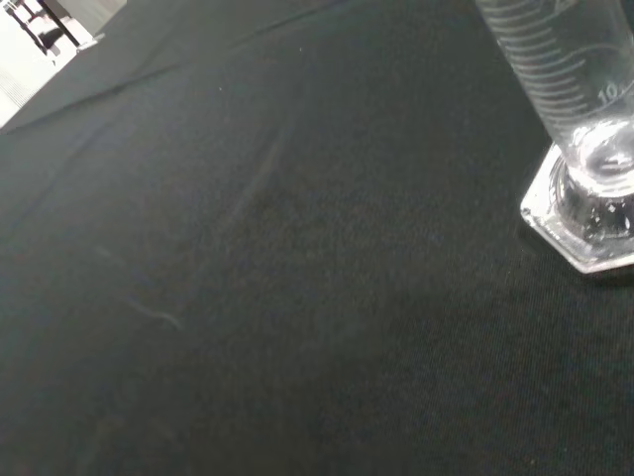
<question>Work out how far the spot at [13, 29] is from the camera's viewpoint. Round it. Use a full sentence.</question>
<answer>In this image, the depth of the spot at [13, 29] is roughly 118 in.</answer>
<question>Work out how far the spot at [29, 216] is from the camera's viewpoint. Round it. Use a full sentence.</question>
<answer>In this image, the depth of the spot at [29, 216] is roughly 17 in.</answer>
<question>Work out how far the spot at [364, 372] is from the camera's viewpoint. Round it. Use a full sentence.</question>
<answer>In this image, the depth of the spot at [364, 372] is roughly 7 in.</answer>
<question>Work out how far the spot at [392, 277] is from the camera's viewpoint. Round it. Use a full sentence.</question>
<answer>In this image, the depth of the spot at [392, 277] is roughly 8 in.</answer>
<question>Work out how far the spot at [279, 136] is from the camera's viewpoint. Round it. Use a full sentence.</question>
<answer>In this image, the depth of the spot at [279, 136] is roughly 13 in.</answer>
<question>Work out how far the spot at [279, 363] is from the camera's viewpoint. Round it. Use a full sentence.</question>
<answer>In this image, the depth of the spot at [279, 363] is roughly 8 in.</answer>
